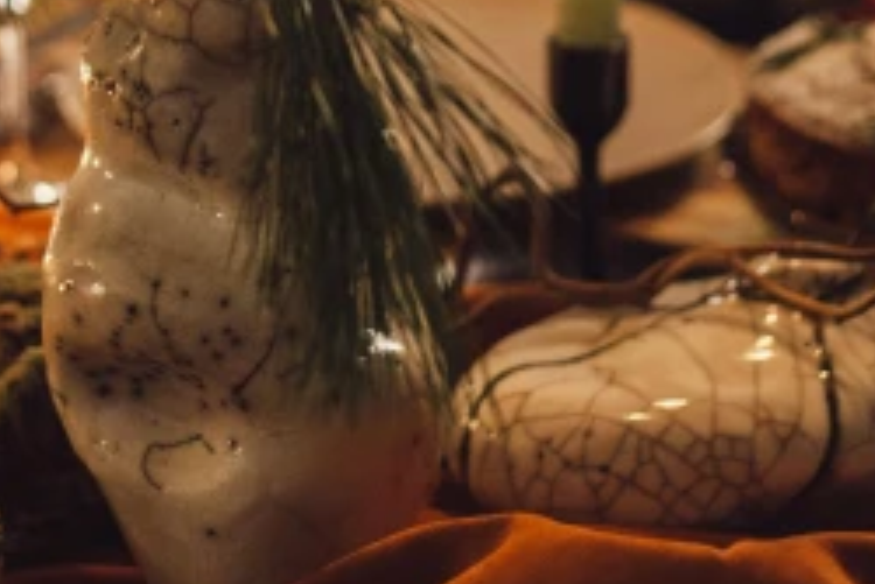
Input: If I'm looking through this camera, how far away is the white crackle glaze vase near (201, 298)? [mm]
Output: about 1308 mm
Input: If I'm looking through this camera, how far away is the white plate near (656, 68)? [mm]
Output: about 1758 mm
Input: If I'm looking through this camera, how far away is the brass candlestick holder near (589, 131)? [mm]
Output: about 1478 mm
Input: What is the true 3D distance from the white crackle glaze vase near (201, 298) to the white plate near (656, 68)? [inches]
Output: about 18.8 in
